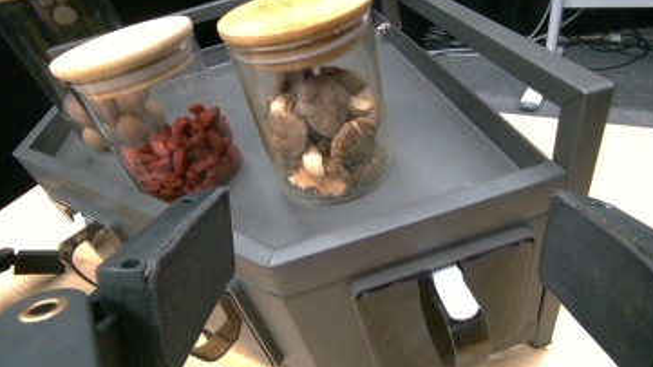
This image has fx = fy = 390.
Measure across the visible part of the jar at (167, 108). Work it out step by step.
True size ~ 5.9 cm
Edge pixels: (105, 135), (216, 87)
Apparent size = sqrt((216 - 105)**2 + (135 - 87)**2) = 121 px
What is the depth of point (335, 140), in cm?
17.7
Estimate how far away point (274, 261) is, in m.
0.15
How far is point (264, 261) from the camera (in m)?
0.15
